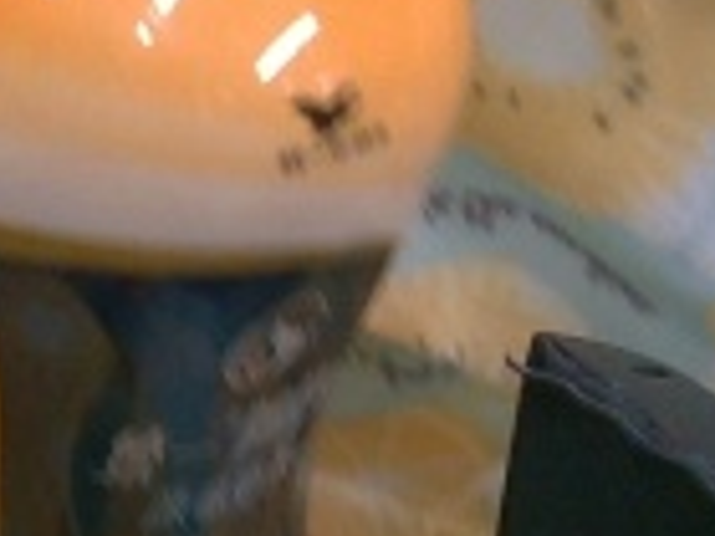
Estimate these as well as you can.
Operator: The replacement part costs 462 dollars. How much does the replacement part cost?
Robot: 462 dollars
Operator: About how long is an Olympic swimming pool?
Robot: 50 metres
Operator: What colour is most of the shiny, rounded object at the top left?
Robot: It is mostly orange.
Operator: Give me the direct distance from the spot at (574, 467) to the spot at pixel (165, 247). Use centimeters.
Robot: roughly 3.9 cm
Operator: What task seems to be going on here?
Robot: The camera seems to be close to a shiny rounded object, perhaps to pick it up, but the exact task isn't clear.
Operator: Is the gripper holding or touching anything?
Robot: The dark piece at the lower right, which is probably a gripper finger, doesn't appear to be holding or touching anything.
